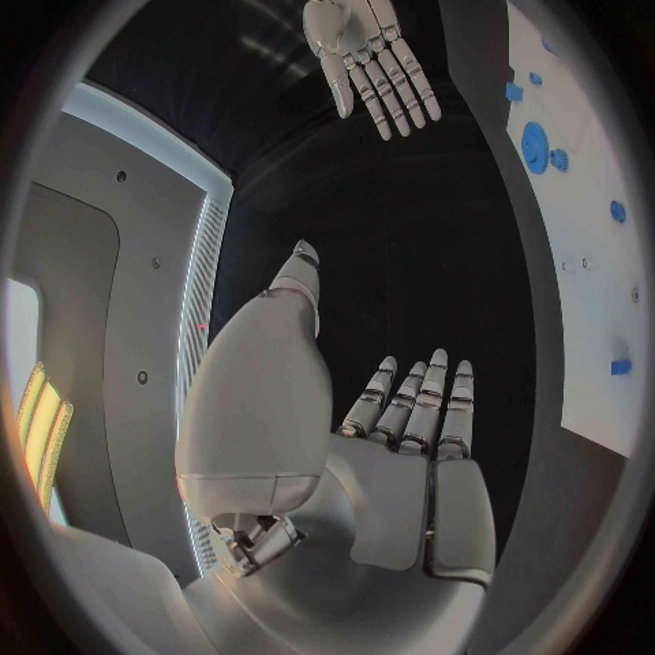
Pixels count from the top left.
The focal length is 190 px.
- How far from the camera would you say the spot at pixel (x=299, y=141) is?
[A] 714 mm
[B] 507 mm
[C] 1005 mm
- [C] 1005 mm
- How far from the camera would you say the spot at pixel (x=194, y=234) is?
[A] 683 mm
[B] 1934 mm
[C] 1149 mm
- [C] 1149 mm
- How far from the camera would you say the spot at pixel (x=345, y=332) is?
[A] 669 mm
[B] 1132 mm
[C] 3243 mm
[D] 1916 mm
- [A] 669 mm
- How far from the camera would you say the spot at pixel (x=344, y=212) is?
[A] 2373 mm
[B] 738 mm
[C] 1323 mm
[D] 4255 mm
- [B] 738 mm
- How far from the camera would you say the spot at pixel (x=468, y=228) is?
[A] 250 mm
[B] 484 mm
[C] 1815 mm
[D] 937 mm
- [B] 484 mm
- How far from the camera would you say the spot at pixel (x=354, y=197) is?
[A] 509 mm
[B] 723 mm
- [B] 723 mm
